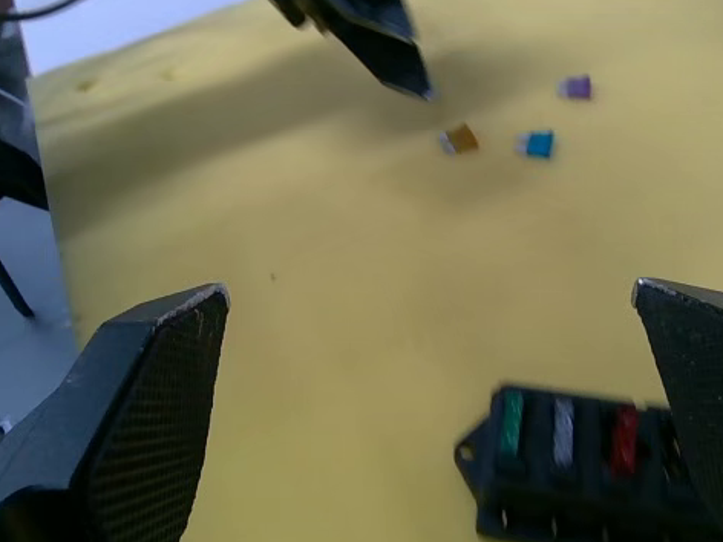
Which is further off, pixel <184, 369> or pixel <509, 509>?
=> Pixel <509, 509>
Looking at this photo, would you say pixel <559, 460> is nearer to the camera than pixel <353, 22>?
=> Yes
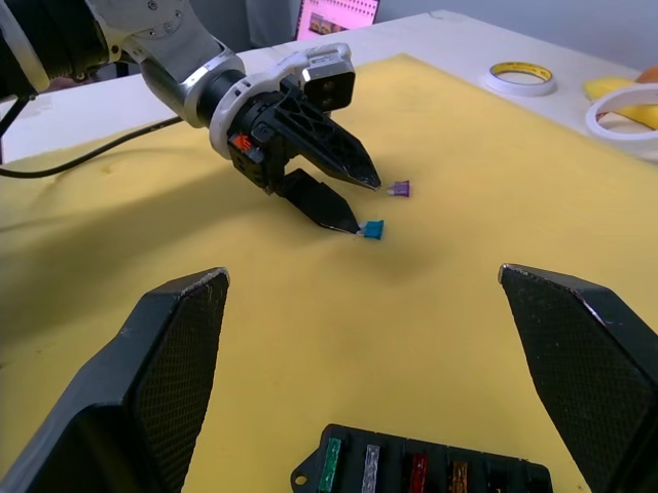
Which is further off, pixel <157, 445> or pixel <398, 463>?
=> Pixel <398, 463>
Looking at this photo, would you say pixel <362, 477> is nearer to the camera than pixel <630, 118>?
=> Yes
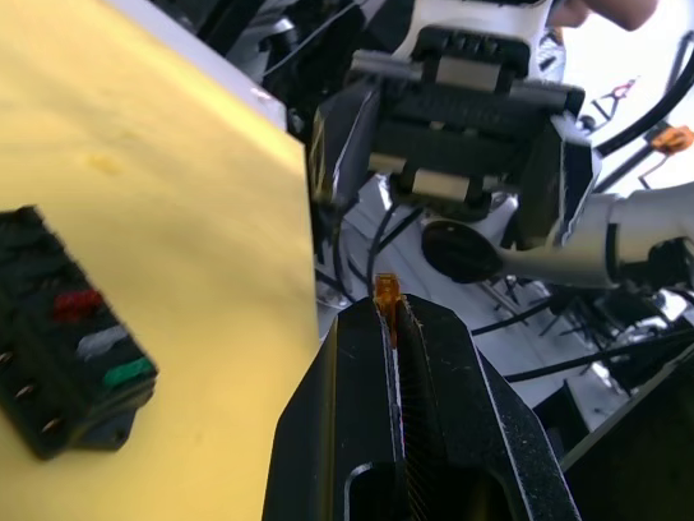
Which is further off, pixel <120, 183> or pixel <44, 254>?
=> Pixel <120, 183>
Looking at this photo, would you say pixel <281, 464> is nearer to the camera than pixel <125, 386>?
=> Yes
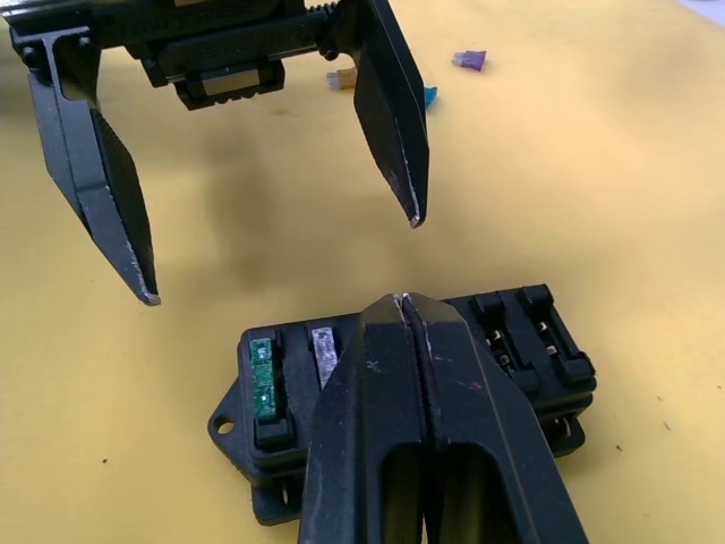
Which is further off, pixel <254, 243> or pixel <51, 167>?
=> Pixel <254, 243>
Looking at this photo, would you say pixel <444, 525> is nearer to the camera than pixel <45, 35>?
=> Yes
